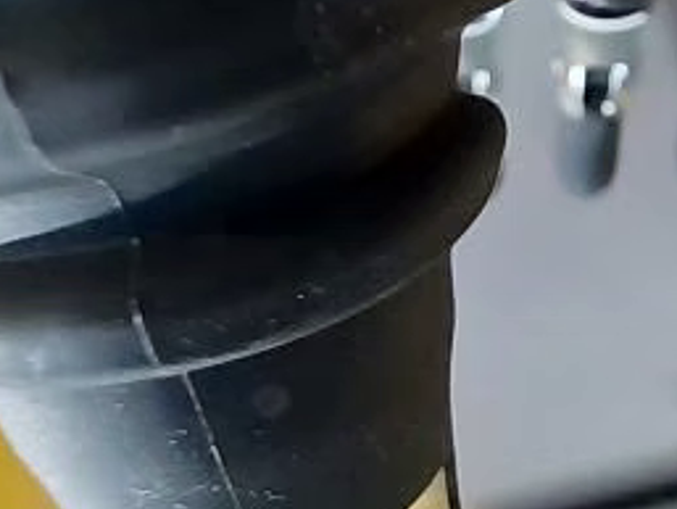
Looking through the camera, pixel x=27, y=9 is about 6 cm away.
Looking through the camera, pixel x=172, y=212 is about 7 cm away.
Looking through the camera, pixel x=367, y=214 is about 6 cm away.
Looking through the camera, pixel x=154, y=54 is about 6 cm away.
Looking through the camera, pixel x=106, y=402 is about 8 cm away.
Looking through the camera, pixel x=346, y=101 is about 6 cm away.
